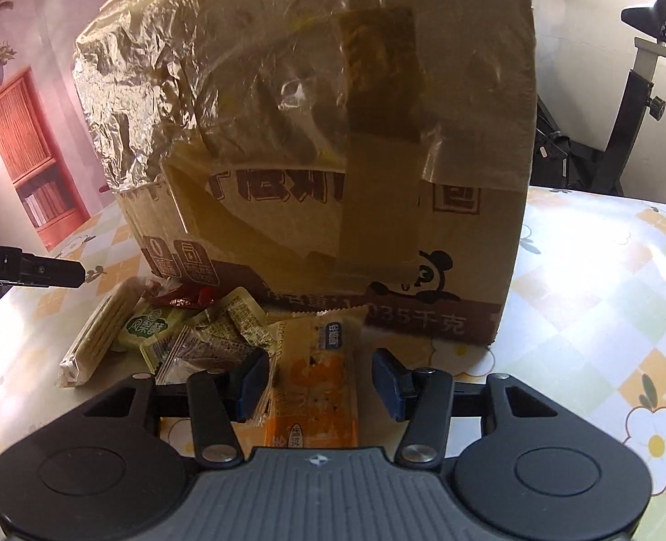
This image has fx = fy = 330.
Find the difference in distance from the camera, the spot at pixel x=517, y=97 versus the spot at pixel x=493, y=399. In m, please. Answer in a sentence. That's about 0.02 m.
If I drew a straight line from the spot at pixel x=517, y=97 to the spot at pixel x=527, y=125, how long would it be? In m, please. Tell me briefly. Estimated: 0.01 m.
Is the spot at pixel x=285, y=100 or the spot at pixel x=514, y=343 the nearer one? Tell me briefly. Closer: the spot at pixel x=285, y=100
Could you check which is nearer to the camera, the spot at pixel x=243, y=260 or the spot at pixel x=527, y=125? Answer in a sentence. That's the spot at pixel x=527, y=125.
distance camera the spot at pixel x=198, y=16
In m, please. Tell me briefly. About 0.11 m.
